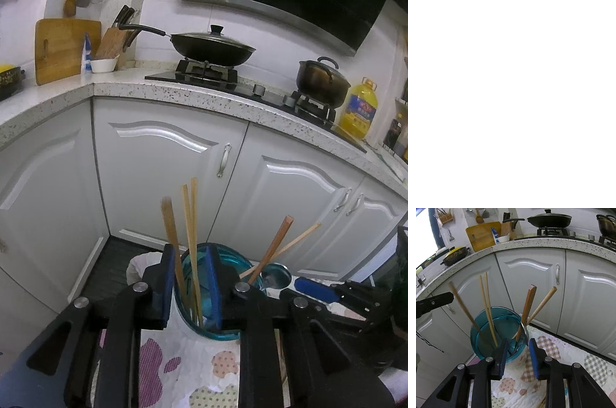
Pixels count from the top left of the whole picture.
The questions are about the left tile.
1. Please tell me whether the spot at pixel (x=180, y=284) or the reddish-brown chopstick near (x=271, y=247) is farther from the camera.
The reddish-brown chopstick near (x=271, y=247).
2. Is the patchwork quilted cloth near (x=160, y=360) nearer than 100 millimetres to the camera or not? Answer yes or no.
No.
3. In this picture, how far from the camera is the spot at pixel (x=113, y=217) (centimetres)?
78.1 centimetres.
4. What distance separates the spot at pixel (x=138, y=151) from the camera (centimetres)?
54.8 centimetres.
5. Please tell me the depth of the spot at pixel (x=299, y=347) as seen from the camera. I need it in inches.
1.9 inches.
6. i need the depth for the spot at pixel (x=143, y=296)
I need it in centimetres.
7.4 centimetres.
